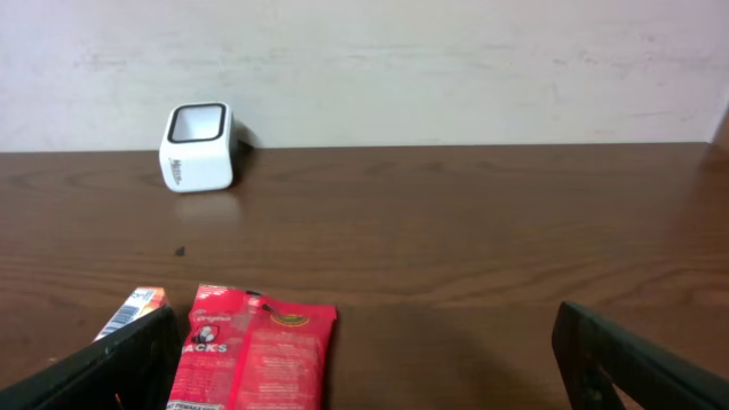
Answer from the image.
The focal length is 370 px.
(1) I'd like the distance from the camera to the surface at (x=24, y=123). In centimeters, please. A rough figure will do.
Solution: roughly 60 cm
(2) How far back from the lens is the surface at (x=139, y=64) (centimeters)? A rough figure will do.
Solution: roughly 55 cm
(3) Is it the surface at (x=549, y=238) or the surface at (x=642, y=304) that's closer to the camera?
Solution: the surface at (x=642, y=304)
